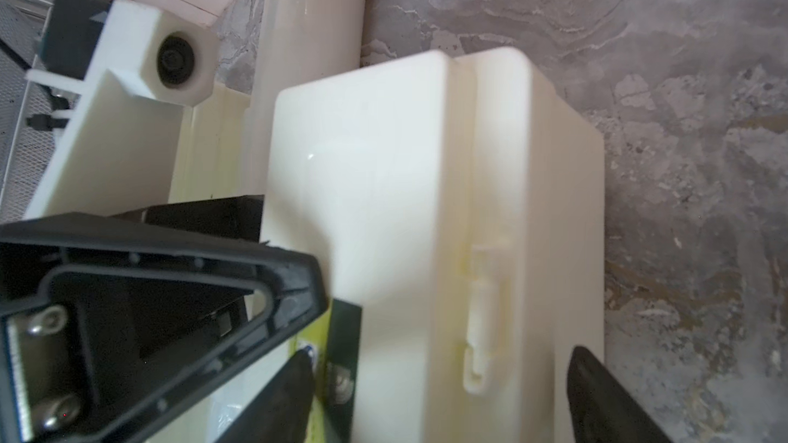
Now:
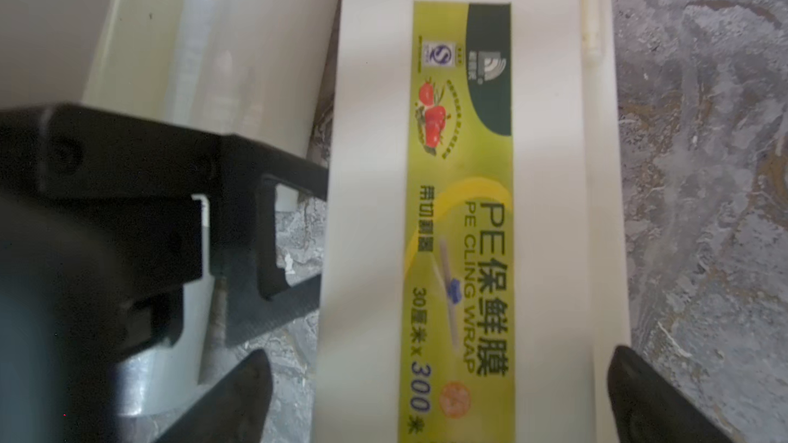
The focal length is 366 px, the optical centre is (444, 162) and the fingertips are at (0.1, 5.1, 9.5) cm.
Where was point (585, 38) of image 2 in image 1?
[455, 334]
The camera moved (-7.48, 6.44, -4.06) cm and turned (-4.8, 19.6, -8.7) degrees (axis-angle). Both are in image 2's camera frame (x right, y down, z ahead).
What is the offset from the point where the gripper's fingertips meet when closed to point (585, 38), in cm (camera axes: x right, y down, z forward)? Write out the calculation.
Match in image 1: (455, 334)
Lens distortion: small
Corrected for the turn = (455, 334) rotated by (4.8, -19.6, 8.7) degrees = (303, 297)
Parallax in x = 303 − 585 = -282 px
Pixels from centre = 303 − 444 = -141 px
Depth = (focal length × move right − pixels from centre × move ahead) / parallax = (366 × (-7.48) − (-141) × (-4.06)) / (-282) = (-2737.68 − 572.46) / (-282) = -3310.14 / (-282) = 11.7 cm
Right of the camera ≈ 4.6 cm
Down from the camera ≈ -3.7 cm
From the fingertips = (right, down, depth) − fingertips = (4.6, -3.7, 11.7) − (0.1, 5.1, 9.5) = (4.5, -8.8, 2.2) cm
Would closing now pinch that exact spot? no
